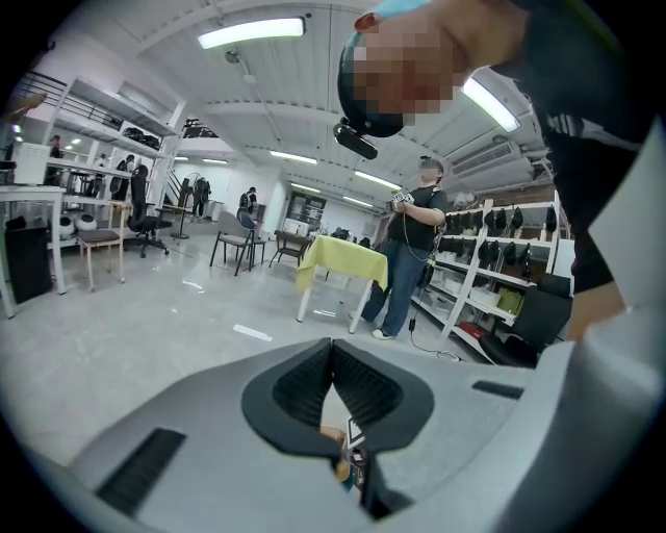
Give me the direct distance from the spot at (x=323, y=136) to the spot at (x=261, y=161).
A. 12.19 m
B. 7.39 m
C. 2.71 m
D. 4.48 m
C. 2.71 m

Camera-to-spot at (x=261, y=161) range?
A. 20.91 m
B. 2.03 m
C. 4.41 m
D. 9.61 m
C. 4.41 m

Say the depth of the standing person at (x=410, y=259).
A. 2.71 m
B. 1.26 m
B. 1.26 m

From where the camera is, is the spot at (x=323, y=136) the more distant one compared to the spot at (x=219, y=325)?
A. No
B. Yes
B. Yes

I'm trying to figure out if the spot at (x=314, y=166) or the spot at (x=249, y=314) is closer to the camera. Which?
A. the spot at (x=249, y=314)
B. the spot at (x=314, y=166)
A. the spot at (x=249, y=314)

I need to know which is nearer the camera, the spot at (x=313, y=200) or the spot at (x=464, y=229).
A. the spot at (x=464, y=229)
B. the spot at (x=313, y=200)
A. the spot at (x=464, y=229)

